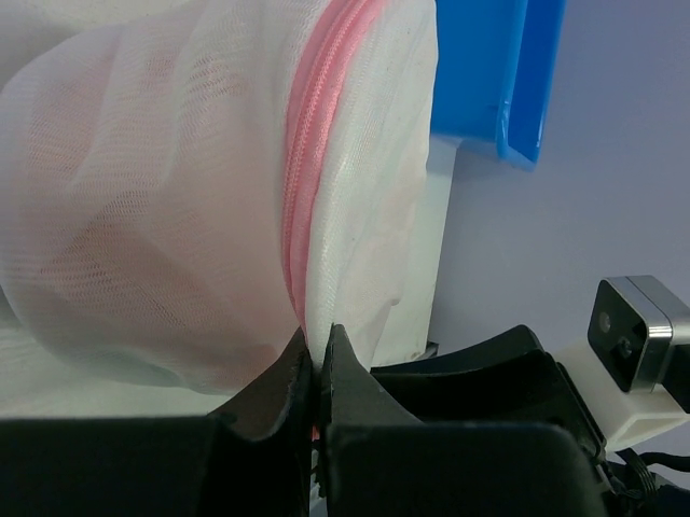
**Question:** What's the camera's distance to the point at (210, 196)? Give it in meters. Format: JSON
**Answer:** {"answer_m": 0.13}

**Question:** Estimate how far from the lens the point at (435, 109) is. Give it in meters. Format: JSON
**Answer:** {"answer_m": 0.47}

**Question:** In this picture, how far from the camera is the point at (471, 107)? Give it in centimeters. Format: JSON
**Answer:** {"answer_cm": 44}

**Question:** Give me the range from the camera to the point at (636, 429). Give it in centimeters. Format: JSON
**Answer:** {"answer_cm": 18}

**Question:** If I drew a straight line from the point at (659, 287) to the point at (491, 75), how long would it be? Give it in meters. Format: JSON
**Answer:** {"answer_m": 0.31}

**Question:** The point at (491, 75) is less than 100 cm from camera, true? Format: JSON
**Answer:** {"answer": true}

